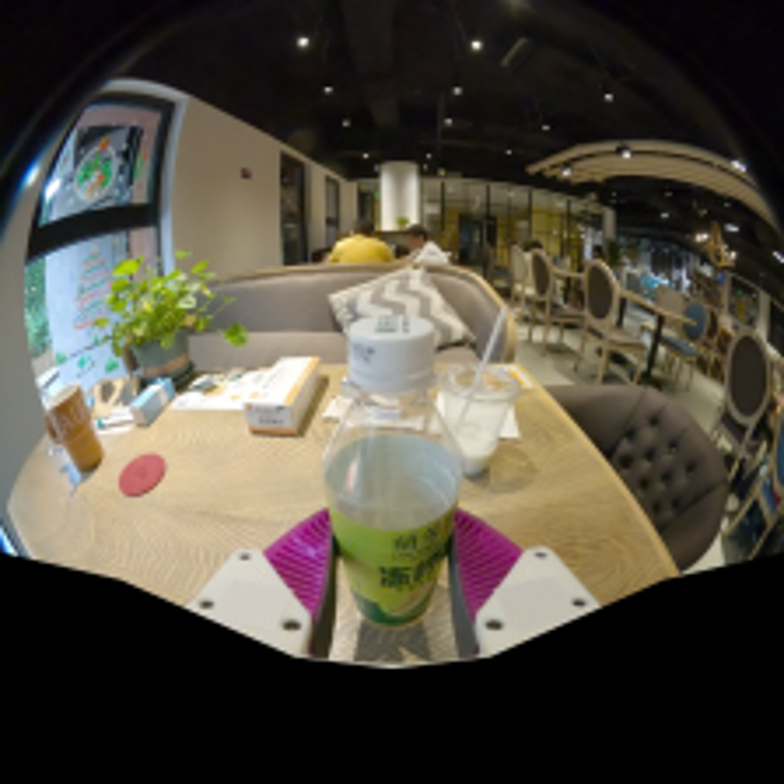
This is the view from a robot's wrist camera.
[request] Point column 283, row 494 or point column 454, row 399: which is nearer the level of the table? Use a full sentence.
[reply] Of point column 283, row 494 and point column 454, row 399, point column 283, row 494 is lower.
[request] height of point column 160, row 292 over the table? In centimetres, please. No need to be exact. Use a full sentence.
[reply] Measured up from the table, point column 160, row 292 is at 20 cm.
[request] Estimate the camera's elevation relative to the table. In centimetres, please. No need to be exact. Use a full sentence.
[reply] The lens's height over the table is 25 cm.
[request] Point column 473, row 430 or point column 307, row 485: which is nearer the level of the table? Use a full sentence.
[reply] The one that's lower is point column 307, row 485.
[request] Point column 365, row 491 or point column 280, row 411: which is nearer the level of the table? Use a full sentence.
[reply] The one that's lower is point column 280, row 411.
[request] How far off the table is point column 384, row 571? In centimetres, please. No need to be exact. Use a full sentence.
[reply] Relative to the table, the height of point column 384, row 571 is 13 cm.
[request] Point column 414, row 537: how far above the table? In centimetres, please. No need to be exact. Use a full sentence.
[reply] Relative to the table, the height of point column 414, row 537 is 16 cm.
